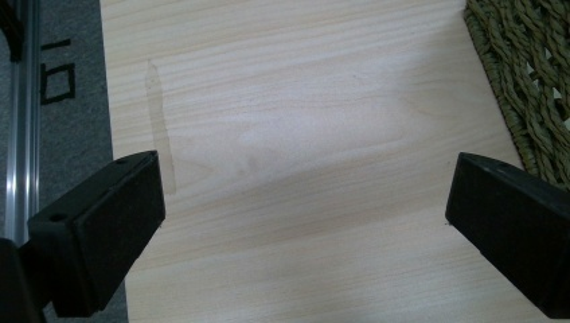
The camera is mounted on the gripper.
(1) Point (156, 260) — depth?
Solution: 6.5 inches
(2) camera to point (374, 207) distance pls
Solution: 6.4 inches
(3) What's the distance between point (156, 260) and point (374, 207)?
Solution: 5.0 inches
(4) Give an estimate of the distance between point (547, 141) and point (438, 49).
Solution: 3.1 inches
